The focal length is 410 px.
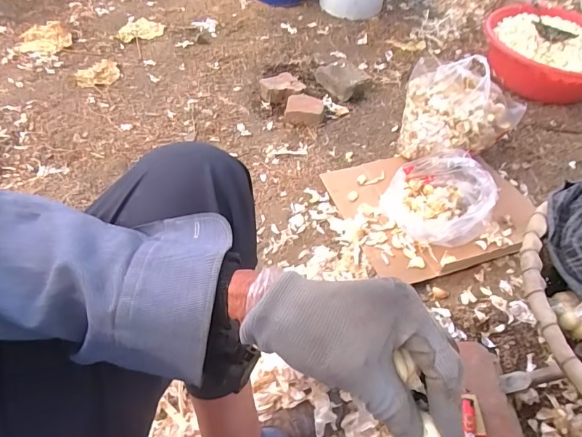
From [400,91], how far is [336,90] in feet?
0.74

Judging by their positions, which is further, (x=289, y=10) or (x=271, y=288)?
(x=289, y=10)

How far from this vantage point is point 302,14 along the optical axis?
5.907 ft

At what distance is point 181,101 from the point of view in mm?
1295

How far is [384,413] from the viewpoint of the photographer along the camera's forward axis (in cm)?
25.1

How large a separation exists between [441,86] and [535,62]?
482mm

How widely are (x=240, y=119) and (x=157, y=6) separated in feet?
2.99

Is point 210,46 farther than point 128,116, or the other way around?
point 210,46

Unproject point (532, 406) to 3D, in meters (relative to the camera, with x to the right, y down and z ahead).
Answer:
(0.445, 0.346, 0.755)

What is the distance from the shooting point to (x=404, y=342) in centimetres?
25.2

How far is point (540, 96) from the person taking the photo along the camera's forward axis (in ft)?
4.62

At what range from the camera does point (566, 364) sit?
1.275 ft

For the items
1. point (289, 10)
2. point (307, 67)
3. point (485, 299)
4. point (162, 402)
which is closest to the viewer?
point (162, 402)

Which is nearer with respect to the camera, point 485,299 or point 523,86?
point 485,299

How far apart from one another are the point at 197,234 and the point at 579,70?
1503 mm

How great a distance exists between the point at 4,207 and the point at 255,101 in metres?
1.12

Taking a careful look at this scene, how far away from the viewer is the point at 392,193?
1.01 m

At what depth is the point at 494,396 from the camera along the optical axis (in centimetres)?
69.8

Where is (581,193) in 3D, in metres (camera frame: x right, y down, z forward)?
(0.397, -0.034, 0.560)

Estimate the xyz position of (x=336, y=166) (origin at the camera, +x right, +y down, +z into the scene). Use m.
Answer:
(0.127, -0.146, 1.151)

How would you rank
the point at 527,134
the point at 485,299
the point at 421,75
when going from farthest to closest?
the point at 527,134
the point at 421,75
the point at 485,299

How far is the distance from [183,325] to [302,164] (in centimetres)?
91.8

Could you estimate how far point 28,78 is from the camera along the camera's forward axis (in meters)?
1.38
